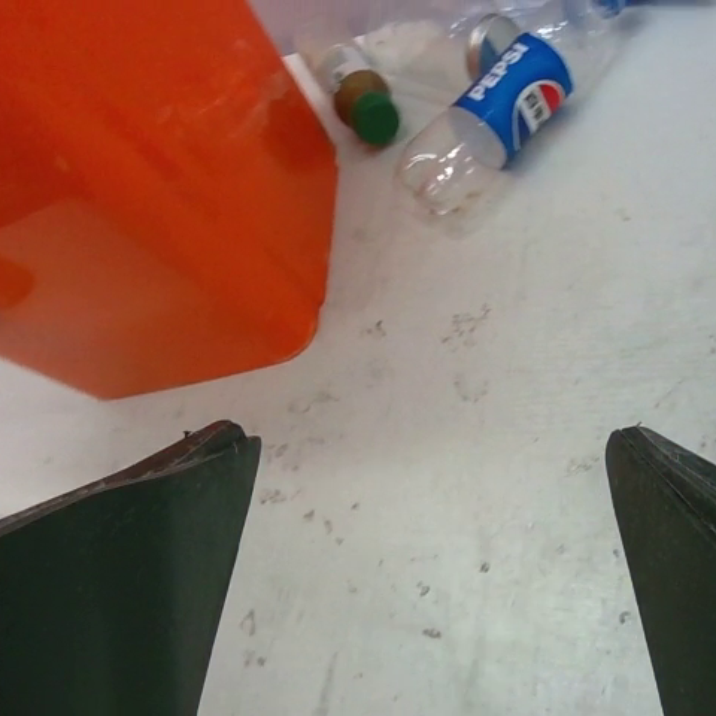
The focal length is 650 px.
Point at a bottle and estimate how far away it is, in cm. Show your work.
Pixel: (554, 60)
Edge pixels: (487, 71), (542, 124)
Span in pixels = √((542 - 487)² + (124 - 71)²) = 76 px
True span ≈ 5.3 cm
Distance from the camera = focal length × true span / span in pixels = 650 × 5.3 / 76 = 45.3 cm
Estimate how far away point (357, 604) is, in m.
0.375
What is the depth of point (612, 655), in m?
0.313
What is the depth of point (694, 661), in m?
0.101
